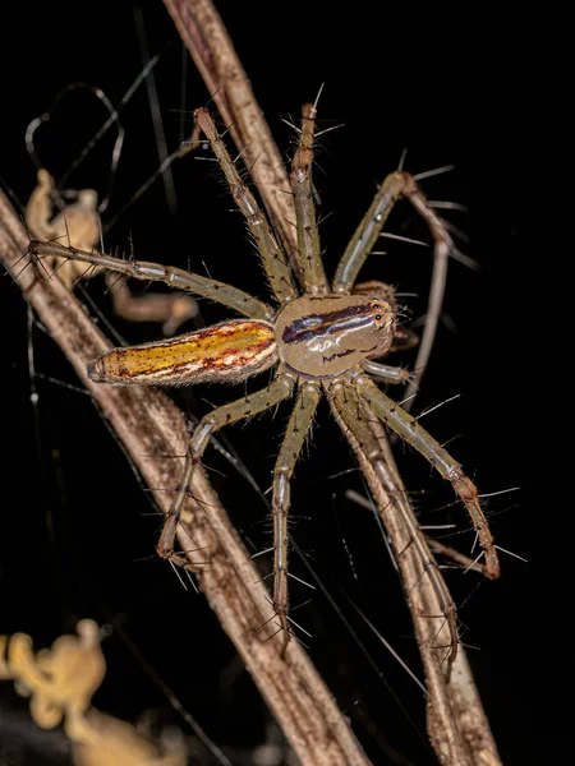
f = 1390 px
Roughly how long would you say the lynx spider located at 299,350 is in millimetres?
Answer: 19
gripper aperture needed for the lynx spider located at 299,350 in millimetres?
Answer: 12
